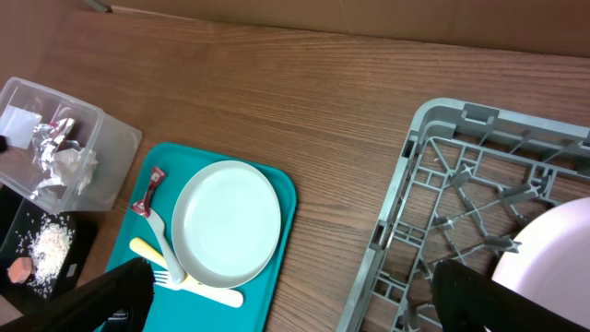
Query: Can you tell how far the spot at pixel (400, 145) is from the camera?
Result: That's 396 millimeters.
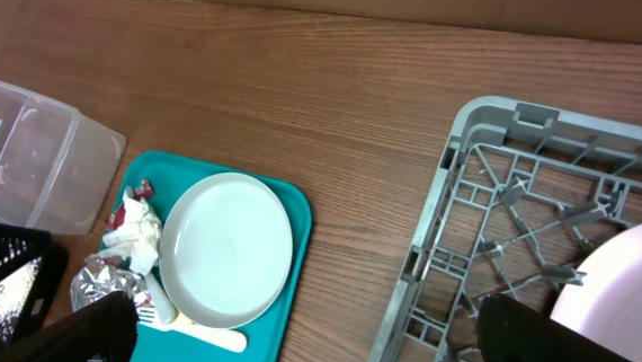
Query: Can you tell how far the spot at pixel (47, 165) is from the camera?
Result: That's 603 millimeters.
